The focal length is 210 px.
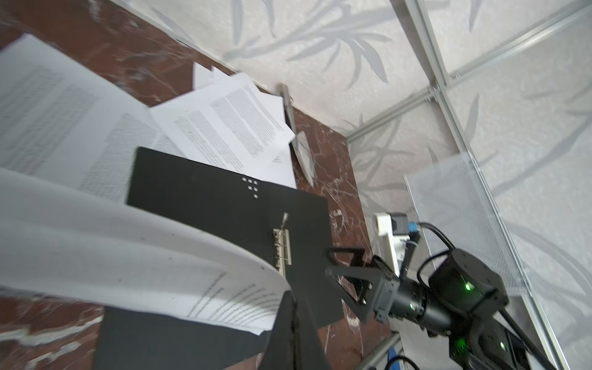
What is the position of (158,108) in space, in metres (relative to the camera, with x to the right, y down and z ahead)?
(-0.236, -0.122, 0.357)

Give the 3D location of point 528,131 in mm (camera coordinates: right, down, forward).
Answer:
(649, -136, 578)

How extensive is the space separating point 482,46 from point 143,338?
100.4 centimetres

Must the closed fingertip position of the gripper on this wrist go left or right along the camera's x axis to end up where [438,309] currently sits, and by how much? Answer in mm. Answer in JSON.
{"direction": "right", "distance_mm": 211}

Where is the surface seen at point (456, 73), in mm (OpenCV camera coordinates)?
(534, -343, 688)

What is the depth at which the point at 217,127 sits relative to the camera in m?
0.44

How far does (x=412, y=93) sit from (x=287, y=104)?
19.34 inches

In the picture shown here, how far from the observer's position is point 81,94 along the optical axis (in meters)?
0.29

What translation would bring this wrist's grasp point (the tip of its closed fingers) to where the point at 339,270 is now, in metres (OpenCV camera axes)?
(0.064, 0.065, 0.202)

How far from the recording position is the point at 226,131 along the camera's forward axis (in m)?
0.45

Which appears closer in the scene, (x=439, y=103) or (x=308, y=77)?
(x=308, y=77)

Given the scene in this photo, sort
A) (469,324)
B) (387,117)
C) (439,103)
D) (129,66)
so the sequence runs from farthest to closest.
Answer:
(387,117)
(439,103)
(129,66)
(469,324)

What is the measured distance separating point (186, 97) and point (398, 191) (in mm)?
736

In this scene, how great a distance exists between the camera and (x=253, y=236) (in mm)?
417

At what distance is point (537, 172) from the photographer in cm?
55.4

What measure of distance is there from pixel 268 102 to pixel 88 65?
359 millimetres

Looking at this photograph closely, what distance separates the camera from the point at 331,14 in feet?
1.57

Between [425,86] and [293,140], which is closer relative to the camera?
[293,140]

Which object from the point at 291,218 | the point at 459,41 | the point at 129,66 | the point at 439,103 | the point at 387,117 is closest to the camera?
the point at 129,66

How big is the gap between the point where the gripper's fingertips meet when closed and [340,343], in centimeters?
52.8

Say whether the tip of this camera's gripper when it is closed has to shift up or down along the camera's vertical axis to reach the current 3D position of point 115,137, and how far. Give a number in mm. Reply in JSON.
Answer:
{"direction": "up", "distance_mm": 115}

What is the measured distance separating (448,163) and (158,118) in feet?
2.56

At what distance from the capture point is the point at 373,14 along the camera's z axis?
0.49m

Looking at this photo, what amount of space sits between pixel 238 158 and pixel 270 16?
304 millimetres

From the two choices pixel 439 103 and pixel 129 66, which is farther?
pixel 439 103

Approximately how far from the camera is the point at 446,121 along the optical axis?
71.5 centimetres

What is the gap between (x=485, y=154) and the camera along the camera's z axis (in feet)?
2.07
